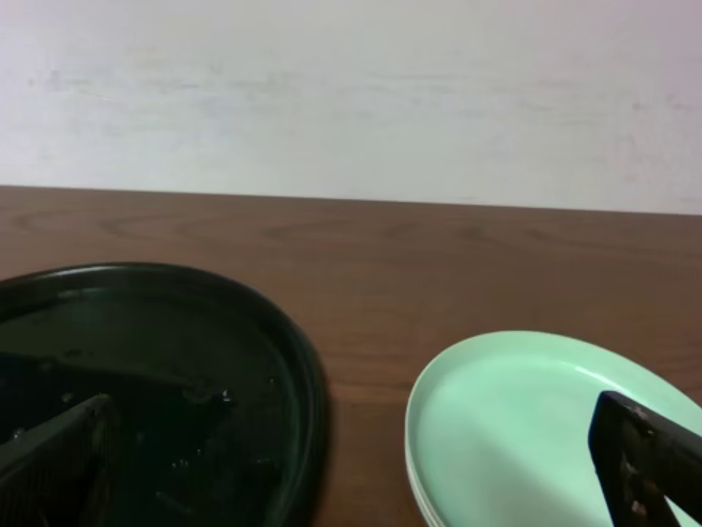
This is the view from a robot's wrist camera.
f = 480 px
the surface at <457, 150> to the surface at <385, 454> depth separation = 292mm
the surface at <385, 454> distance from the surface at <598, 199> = 471mm
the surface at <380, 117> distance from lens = 572mm
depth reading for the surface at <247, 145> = 606mm
